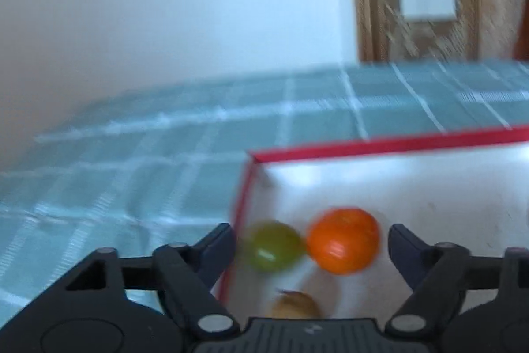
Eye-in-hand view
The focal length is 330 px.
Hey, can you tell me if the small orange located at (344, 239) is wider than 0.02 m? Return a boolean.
True
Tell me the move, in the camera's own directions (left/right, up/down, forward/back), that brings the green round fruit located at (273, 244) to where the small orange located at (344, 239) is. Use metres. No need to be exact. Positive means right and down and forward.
[0.04, 0.00, 0.00]
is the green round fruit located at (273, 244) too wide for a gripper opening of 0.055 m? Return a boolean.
False
